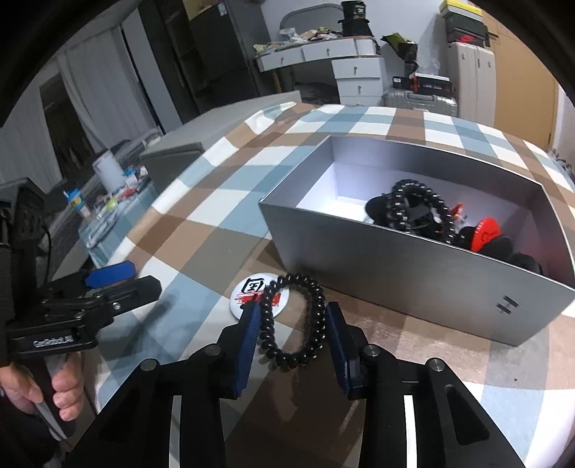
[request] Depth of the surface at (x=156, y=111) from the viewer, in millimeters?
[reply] 2111
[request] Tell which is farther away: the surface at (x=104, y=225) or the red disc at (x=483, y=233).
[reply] surface at (x=104, y=225)
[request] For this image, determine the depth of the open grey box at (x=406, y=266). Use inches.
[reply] 3.6
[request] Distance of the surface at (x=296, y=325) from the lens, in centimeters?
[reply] 13.3
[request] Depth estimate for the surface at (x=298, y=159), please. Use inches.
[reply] 11.3
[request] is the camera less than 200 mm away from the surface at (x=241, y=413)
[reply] yes
